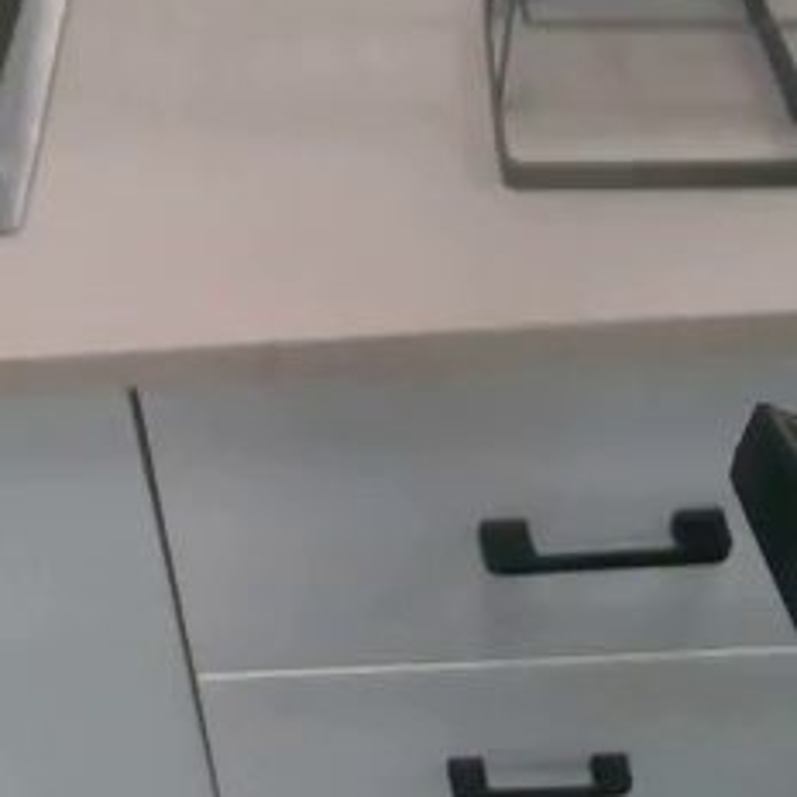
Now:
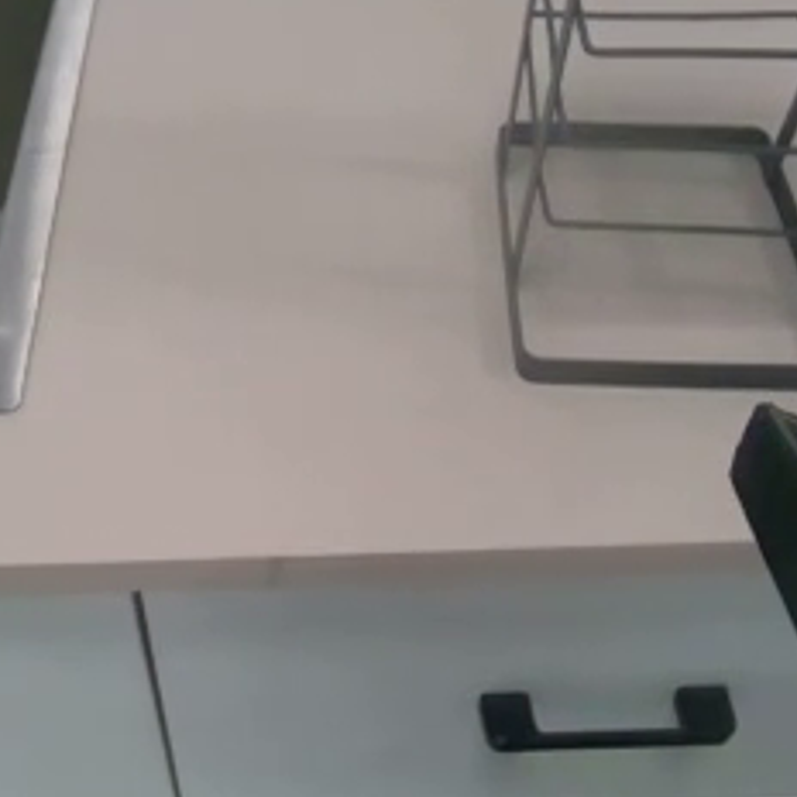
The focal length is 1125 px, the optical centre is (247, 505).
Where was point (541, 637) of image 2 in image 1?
[534, 445]
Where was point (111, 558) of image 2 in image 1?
[108, 348]
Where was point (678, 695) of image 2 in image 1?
[674, 519]
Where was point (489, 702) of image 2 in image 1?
[488, 531]
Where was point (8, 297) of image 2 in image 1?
[6, 138]
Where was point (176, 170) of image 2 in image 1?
[169, 28]
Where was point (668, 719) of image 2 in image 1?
[665, 540]
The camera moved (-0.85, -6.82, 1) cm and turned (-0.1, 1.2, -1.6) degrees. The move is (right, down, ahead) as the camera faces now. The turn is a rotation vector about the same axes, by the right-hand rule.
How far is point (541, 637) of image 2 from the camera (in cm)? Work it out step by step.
Same point in image 1: (534, 445)
Lens distortion: small
Corrected for the turn = (534, 445) rotated by (0.1, -1.2, 1.6) degrees = (511, 451)
Disparity in y = 451 - 637 = -186 px
Pixels from centre = 451 - 505 = -54 px
Depth = (focal length * move down - pixels from centre * move ahead) / disparity = (1125 * (-6.82) - (-54) * 1) / (-186) = (-7672.5 - (-54)) / (-186) = -7618.5 / (-186) = 41.0 cm
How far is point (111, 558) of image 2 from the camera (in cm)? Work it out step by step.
Same point in image 1: (108, 348)
Lens distortion: small
Corrected for the turn = (108, 348) rotated by (0.1, -1.2, 1.6) degrees = (88, 341)
Disparity in y = 341 - 558 = -217 px
Pixels from centre = 341 - 505 = -164 px
Depth = (focal length * move down - pixels from centre * move ahead) / disparity = (1125 * (-6.82) - (-164) * 1) / (-217) = (-7672.5 - (-164)) / (-217) = -7508.5 / (-217) = 34.6 cm
